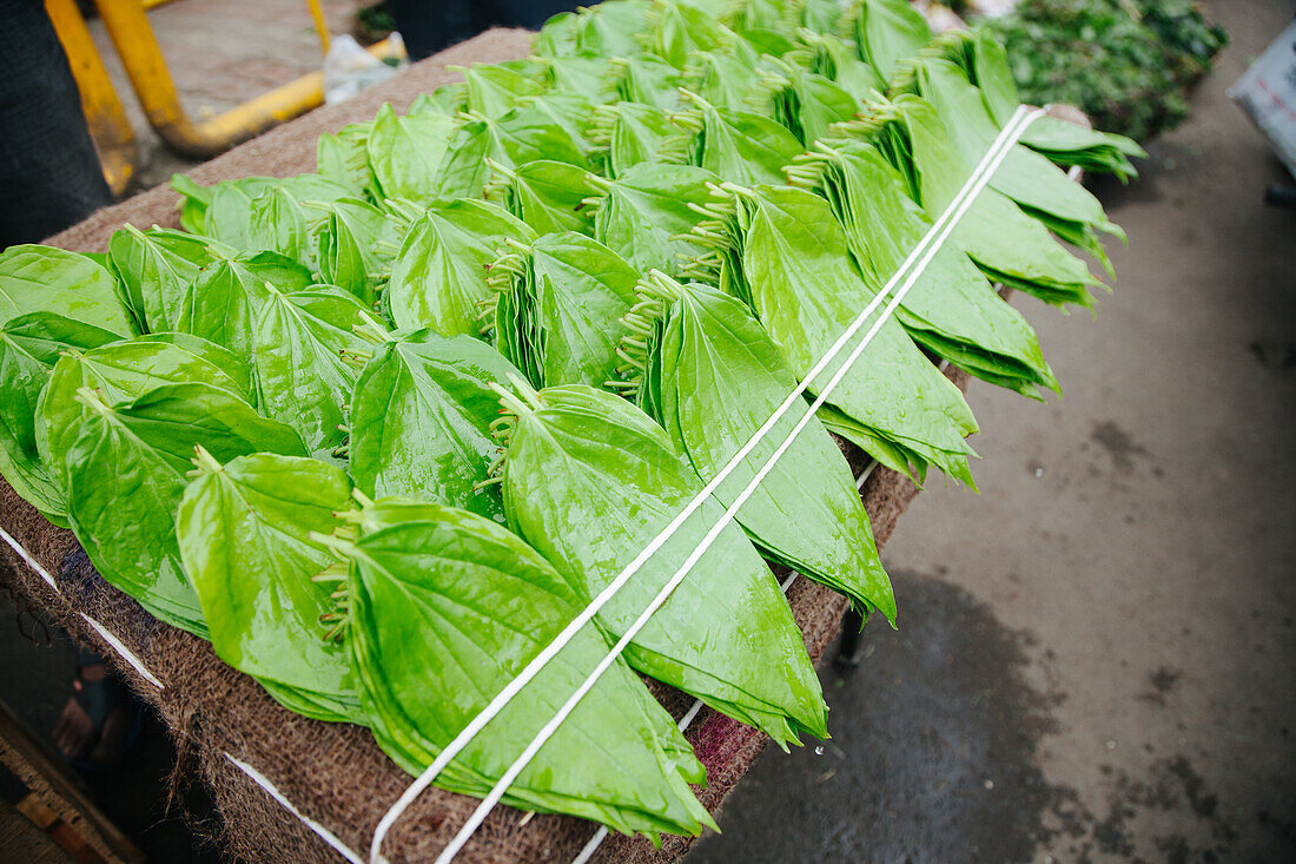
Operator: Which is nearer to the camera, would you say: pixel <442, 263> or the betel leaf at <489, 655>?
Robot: betel leaf at <489, 655>
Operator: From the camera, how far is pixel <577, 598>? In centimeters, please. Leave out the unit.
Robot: 32.1
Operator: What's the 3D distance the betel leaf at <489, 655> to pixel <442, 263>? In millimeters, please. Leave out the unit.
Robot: 183
